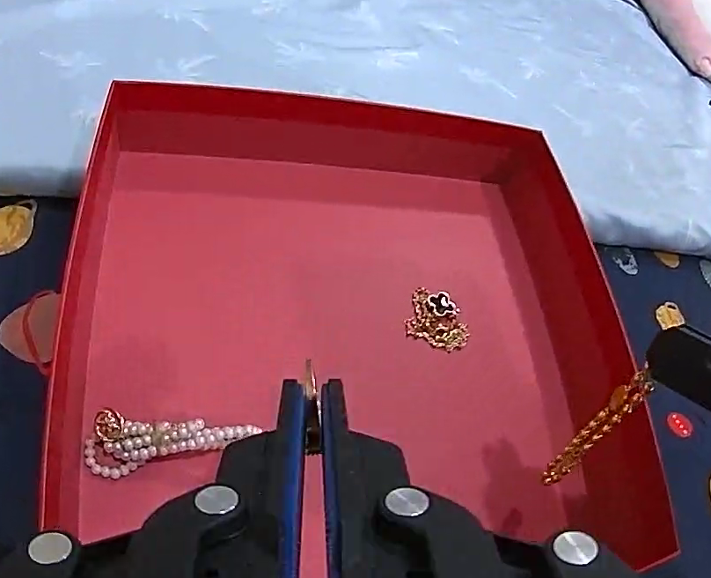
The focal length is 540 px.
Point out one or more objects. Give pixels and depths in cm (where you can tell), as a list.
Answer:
- clover necklace (436, 318)
- red tray (557, 254): 28.0 cm
- pearl bracelet (163, 441)
- gold chain (597, 431)

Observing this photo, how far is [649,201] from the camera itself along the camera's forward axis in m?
0.390

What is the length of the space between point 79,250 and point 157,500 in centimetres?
10.1

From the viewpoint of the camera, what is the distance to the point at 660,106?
0.568 meters

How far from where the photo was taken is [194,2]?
15.71 inches

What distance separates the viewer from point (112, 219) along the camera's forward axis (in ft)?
0.792

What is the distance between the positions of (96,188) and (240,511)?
0.179 metres

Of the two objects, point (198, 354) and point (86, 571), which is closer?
point (86, 571)

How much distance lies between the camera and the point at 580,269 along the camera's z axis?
0.865ft

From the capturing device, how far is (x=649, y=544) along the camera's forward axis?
0.645 ft

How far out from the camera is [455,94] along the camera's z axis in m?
0.403

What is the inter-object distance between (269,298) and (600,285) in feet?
0.527

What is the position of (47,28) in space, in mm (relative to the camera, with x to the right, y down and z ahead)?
(-225, -191, 320)

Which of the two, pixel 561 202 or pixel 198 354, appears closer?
pixel 198 354

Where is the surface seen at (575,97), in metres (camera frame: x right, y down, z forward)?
(0.223, -0.186, 0.485)

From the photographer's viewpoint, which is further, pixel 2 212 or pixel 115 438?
pixel 2 212

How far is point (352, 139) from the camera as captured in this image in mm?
283
